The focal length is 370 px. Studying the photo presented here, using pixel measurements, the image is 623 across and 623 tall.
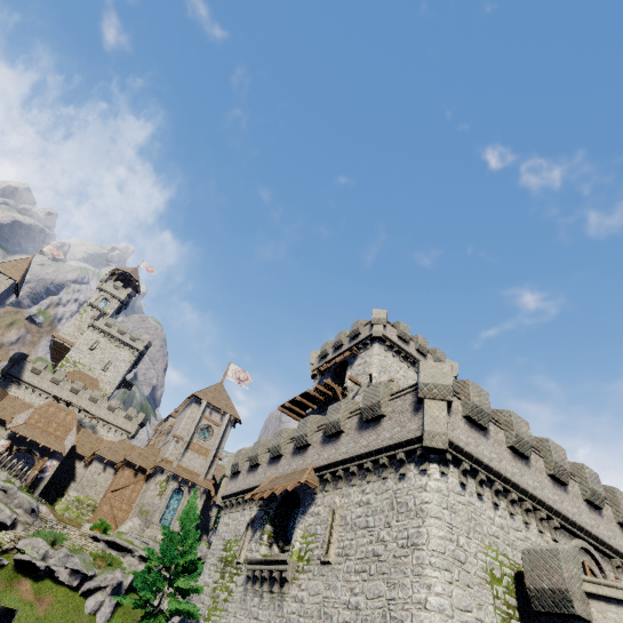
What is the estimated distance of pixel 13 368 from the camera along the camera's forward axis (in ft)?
166

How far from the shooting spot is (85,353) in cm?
6250

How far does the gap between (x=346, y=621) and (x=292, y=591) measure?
4.02 m

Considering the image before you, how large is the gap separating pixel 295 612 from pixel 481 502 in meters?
9.17

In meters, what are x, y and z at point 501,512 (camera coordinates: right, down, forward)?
(7.65, 8.20, 14.95)

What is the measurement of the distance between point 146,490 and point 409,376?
29.2m

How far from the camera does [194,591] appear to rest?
62.0ft

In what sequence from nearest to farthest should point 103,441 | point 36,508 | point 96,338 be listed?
1. point 36,508
2. point 103,441
3. point 96,338

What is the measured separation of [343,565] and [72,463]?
39.4 metres

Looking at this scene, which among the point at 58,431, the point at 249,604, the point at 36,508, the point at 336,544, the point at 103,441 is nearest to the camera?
the point at 336,544

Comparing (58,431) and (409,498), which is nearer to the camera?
(409,498)

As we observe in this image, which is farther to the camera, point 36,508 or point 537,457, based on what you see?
point 36,508

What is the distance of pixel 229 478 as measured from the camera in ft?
92.7

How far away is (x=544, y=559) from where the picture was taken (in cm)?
1264

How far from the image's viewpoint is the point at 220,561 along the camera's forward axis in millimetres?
22693

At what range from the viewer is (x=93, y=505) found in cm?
3668

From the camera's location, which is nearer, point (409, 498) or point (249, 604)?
point (409, 498)

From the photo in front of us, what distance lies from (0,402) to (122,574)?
1070 inches

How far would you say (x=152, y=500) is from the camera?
35364 millimetres

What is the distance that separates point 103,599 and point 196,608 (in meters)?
11.7

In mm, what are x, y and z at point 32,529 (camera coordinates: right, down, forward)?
(-23206, 18172, 28217)

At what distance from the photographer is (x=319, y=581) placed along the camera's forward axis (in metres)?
15.1

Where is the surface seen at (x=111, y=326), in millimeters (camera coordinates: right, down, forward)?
(-37933, 2927, 66886)
